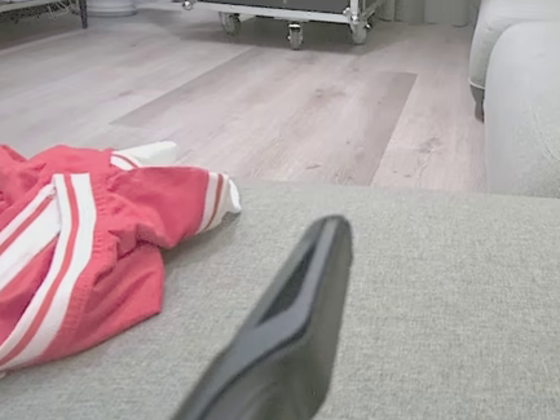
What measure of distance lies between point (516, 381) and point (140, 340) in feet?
0.565

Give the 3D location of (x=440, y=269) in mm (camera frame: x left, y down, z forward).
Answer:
(-90, 34, 352)

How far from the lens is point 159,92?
82.50 inches

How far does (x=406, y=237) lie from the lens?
396mm

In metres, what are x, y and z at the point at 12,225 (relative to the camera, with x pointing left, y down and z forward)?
(0.126, 0.007, 0.360)

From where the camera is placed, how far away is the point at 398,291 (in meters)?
0.336

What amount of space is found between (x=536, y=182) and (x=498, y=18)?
119.6cm

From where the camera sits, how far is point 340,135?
5.685ft

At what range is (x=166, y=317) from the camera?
1.105 ft

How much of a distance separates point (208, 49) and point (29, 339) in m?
2.470

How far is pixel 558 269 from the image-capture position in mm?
342

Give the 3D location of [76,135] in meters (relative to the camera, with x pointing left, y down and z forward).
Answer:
(0.475, -0.187, 1.742)

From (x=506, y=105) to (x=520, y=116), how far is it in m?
0.150

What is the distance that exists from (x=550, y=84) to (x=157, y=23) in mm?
2519

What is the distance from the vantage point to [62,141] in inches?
67.28

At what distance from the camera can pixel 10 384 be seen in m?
0.304

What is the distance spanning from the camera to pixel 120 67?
2.389 metres
